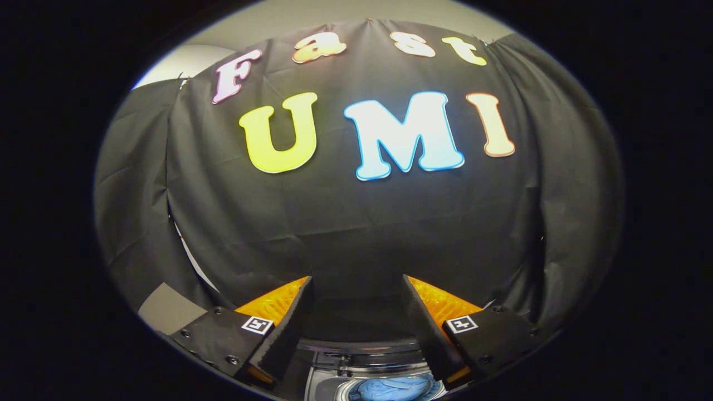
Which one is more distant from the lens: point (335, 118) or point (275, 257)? Point (275, 257).
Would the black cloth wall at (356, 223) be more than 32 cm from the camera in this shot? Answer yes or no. Yes.
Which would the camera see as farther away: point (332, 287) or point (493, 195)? Point (332, 287).
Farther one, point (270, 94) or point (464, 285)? Point (464, 285).
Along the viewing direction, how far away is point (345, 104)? 53.0 cm.
